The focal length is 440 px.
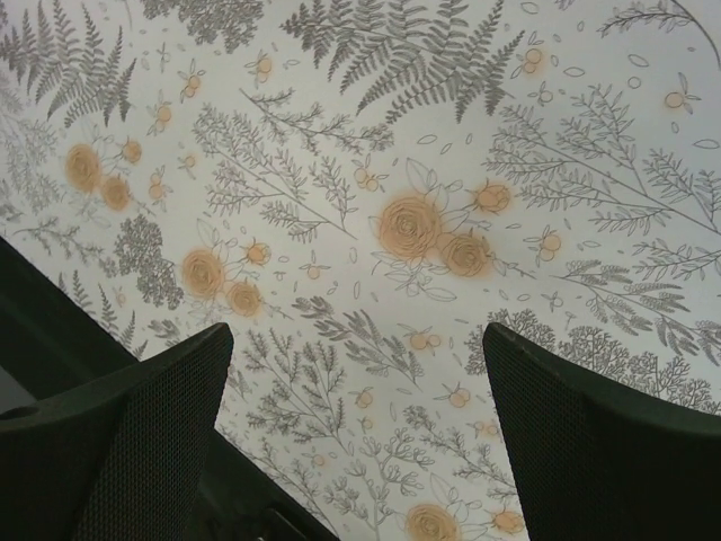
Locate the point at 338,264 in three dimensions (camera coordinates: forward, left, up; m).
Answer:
(0.314, 0.016, 0.008)

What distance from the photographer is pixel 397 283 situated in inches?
11.92

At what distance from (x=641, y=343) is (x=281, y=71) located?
29.0 cm

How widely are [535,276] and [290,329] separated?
17.8cm

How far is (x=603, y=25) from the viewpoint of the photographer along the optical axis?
9.52 inches

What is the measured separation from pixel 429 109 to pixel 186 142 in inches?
7.40

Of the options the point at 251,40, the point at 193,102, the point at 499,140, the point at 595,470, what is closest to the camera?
the point at 595,470

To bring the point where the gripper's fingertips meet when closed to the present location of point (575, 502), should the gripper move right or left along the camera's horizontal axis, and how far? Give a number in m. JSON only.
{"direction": "right", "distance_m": 0.043}

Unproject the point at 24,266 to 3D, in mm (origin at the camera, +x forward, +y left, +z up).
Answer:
(419, 323, 9)

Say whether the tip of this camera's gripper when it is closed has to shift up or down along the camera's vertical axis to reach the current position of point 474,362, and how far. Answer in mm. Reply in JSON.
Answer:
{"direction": "down", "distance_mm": 39}

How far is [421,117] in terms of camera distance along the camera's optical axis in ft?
0.921

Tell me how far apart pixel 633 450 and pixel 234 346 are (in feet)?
1.054

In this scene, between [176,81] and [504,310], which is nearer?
[504,310]

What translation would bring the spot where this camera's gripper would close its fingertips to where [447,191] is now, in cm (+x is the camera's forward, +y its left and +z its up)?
(13.3, -5.7, 7.3)

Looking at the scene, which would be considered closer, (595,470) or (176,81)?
(595,470)

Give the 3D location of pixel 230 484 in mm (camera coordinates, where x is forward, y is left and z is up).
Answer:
(377, 112, -179)

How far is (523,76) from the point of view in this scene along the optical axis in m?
0.258

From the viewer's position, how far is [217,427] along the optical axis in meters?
0.373

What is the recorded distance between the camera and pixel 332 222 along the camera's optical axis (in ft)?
1.020

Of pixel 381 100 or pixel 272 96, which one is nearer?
pixel 381 100

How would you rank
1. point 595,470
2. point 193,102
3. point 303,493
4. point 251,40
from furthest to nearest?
point 303,493 → point 193,102 → point 251,40 → point 595,470

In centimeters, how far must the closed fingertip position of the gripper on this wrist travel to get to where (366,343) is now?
17.0

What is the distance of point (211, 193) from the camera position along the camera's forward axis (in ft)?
1.113

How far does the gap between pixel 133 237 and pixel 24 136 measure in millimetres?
147

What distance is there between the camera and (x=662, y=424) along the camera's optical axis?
2.66 inches

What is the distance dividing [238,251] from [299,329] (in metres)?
0.076

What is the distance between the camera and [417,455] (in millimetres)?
317
